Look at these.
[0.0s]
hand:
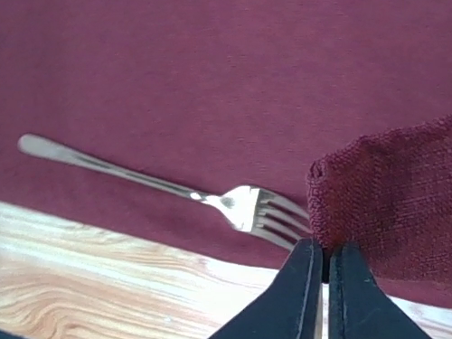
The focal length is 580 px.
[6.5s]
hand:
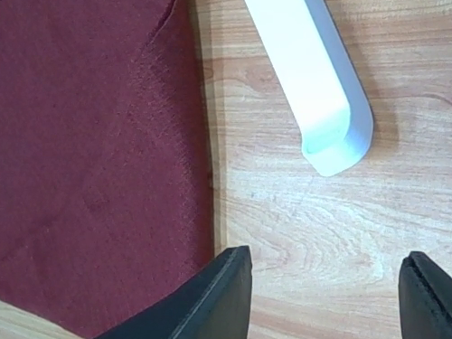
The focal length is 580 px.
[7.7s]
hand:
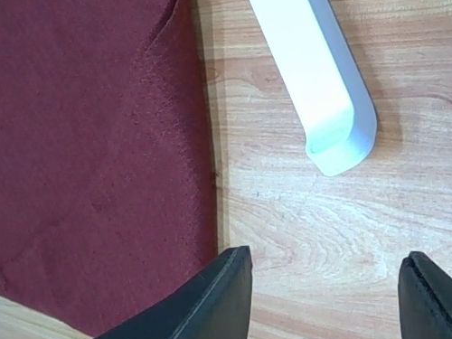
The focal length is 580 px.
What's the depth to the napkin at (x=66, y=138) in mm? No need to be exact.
438
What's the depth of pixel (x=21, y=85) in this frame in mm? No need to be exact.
466
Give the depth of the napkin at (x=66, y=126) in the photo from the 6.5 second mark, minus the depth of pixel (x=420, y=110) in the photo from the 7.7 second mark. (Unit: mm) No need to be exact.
172
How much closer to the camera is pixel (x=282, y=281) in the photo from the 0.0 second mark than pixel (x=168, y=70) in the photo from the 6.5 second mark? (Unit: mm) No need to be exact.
219
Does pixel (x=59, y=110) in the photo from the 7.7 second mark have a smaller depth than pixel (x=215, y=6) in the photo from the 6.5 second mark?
no
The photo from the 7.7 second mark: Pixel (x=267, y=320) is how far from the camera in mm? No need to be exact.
337
